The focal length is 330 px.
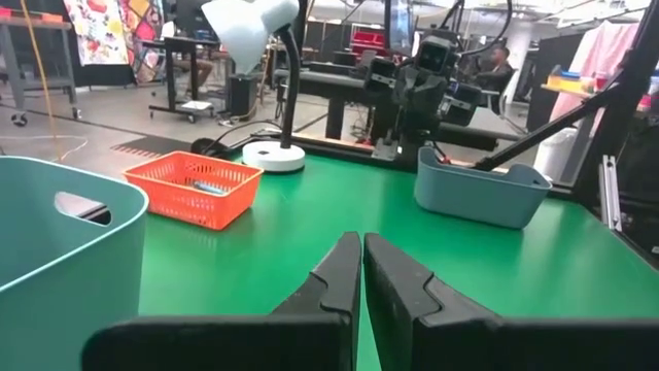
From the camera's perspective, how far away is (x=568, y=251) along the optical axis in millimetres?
480

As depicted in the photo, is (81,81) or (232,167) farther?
(81,81)

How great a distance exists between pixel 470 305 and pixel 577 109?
2.443ft

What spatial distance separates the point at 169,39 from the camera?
12.577ft

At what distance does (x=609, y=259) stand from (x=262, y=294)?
1.604ft

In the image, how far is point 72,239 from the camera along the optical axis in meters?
0.302

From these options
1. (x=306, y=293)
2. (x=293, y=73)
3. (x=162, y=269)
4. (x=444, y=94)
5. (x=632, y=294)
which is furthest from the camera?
(x=293, y=73)

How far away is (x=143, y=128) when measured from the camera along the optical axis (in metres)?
3.739

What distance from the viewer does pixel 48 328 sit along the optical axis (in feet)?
0.596

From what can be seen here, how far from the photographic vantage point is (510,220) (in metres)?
0.527

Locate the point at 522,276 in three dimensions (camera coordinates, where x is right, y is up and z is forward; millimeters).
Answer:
(234, -108, 407)

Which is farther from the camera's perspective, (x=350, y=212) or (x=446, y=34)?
(x=446, y=34)

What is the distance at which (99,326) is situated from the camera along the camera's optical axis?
22.4cm

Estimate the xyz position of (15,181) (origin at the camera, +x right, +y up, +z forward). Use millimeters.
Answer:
(-279, 6, 291)

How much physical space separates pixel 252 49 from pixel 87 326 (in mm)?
491

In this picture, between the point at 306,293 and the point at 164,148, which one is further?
the point at 164,148

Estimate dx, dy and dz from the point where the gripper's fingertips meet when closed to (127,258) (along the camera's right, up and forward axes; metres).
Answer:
(-0.151, -0.029, 0.118)

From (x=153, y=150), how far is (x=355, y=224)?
10.522 ft

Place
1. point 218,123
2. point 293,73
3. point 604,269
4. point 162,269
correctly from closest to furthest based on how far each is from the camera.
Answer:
1. point 162,269
2. point 604,269
3. point 293,73
4. point 218,123

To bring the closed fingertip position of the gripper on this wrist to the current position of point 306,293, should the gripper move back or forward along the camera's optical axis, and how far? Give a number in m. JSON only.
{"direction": "back", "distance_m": 0.043}

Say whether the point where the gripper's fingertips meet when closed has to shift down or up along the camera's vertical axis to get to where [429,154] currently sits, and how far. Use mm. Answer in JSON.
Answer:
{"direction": "up", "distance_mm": 84}

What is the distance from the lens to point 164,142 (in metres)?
3.397

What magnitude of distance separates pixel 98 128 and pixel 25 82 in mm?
904

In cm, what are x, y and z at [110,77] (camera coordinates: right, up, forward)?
(-317.8, 158.6, 473.0)

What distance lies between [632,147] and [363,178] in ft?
1.941

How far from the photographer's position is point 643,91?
595 mm

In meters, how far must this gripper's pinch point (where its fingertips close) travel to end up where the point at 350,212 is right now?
0.409
